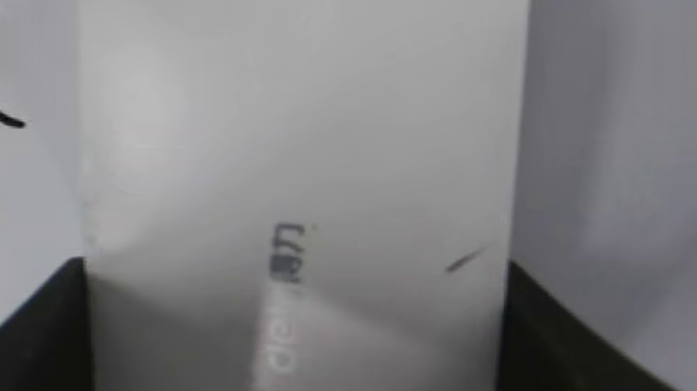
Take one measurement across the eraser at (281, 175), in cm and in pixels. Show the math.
Real size ~ 5.8 cm
Endpoints: (83, 175), (514, 176)
Size in the image = sqrt((514 - 83)**2 + (176 - 175)**2) = 431 px
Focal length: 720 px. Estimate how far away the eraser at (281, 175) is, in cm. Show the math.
Depth = focal length * real size / size in the image = 720 * 5.8 / 431 = 9.7 cm
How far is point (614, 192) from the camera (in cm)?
12.6
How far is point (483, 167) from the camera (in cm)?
9.4
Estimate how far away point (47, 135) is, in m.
0.136
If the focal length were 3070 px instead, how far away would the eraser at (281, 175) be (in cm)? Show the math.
Depth = focal length * real size / size in the image = 3070 * 5.8 / 431 = 41.3 cm
